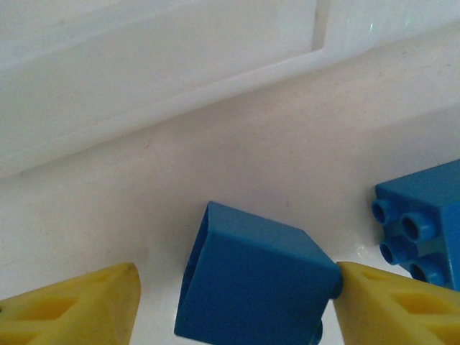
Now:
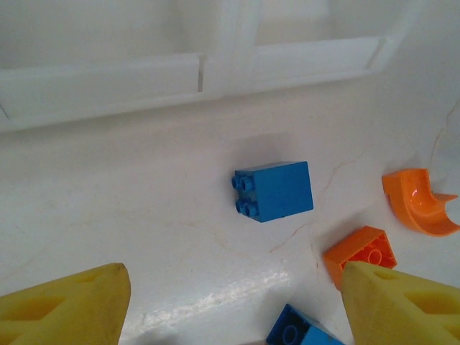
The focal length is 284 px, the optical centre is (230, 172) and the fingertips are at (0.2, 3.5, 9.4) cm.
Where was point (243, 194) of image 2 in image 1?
[396, 229]
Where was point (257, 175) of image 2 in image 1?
[446, 210]
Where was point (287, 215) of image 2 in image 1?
out of view
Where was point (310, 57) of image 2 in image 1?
out of view
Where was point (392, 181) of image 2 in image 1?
out of view
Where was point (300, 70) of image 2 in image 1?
out of view
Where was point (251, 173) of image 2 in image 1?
[431, 204]
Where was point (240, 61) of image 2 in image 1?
out of view
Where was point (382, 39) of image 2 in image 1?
out of view
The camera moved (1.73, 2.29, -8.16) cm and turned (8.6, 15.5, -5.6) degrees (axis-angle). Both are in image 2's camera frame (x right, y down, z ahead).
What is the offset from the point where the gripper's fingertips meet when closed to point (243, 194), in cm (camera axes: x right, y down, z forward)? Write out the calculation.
In image 1: (396, 229)
Lens distortion: small
With the camera's turn undone = (396, 229) rotated by (-8.6, -15.5, 5.6) degrees = (302, 278)
Disparity in y = 278 - 194 = 84 px
Pixels from centre = 278 - 172 = 106 px
Depth = (focal length * move down - pixels from centre * move ahead) / disparity = (284 * 2.29 - 106 * (-8.16)) / 84 = (650.36 - (-864.96)) / 84 = 1515.32 / 84 = 18.0 cm
Right of the camera = (x - centre x) * depth / focal length = (243 - 230) * 18.0 / 284 = 0.8 cm
Down from the camera = (y - centre y) * depth / focal length = (194 - 172) * 18.0 / 284 = 1.4 cm
From the fingertips = (right, down, depth) - fingertips = (0.8, 1.4, 18.0) - (0.2, 3.5, 9.4) = (0.6, -2.1, 8.6) cm
If I closed now, would that point be between the fingertips? no
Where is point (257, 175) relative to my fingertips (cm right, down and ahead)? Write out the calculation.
In image 1: (446, 210)
Lens distortion: small
With the camera's turn undone = (446, 210) rotated by (-8.6, -15.5, 5.6) degrees = (342, 261)
Disparity in y = 261 - 175 = 86 px
Pixels from centre = 261 - 172 = 89 px
Depth = (focal length * move down - pixels from centre * move ahead) / disparity = (284 * 2.29 - 89 * (-8.16)) / 86 = (650.36 - (-726.24)) / 86 = 1376.6 / 86 = 16.0 cm
Right of the camera = (x - centre x) * depth / focal length = (257 - 230) * 16.0 / 284 = 1.5 cm
Down from the camera = (y - centre y) * depth / focal length = (175 - 172) * 16.0 / 284 = 0.2 cm
From the fingertips = (right, down, depth) - fingertips = (1.5, 0.2, 16.0) - (0.2, 3.5, 9.4) = (1.3, -3.3, 6.6) cm
If I closed now, would that point be between the fingertips? no
